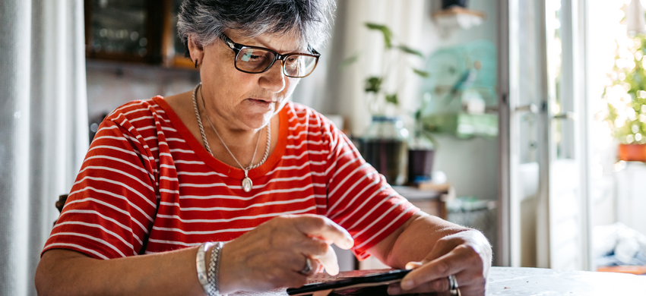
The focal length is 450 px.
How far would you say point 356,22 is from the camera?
2971 mm

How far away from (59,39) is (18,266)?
582 millimetres

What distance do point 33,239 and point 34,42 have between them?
0.50 meters

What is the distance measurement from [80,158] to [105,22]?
1.86m

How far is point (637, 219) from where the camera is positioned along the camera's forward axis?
12.6 ft

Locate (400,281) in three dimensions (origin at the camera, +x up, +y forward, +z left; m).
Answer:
(-0.20, 0.66, -0.11)

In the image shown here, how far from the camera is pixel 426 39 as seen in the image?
11.2 ft

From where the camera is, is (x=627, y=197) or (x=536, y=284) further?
(x=627, y=197)

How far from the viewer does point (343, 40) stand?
119 inches

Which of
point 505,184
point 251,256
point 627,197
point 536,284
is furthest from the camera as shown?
point 627,197

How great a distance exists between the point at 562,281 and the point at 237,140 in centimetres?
75

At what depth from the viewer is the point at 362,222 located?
3.43 feet

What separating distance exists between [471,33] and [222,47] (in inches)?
117

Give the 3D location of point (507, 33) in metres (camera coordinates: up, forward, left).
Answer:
(0.54, 2.09, -0.86)

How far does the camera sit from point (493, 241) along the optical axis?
9.74ft

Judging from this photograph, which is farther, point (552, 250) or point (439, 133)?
point (439, 133)

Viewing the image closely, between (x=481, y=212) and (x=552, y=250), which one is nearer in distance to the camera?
(x=552, y=250)

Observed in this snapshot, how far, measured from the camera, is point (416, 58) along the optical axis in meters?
3.16

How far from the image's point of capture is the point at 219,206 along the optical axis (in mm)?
946

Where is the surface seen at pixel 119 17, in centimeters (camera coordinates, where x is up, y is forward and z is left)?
(84, 287, 131)

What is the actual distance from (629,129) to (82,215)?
435cm

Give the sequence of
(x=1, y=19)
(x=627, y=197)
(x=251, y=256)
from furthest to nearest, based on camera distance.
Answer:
(x=627, y=197)
(x=1, y=19)
(x=251, y=256)

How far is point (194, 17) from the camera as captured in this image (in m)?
0.93
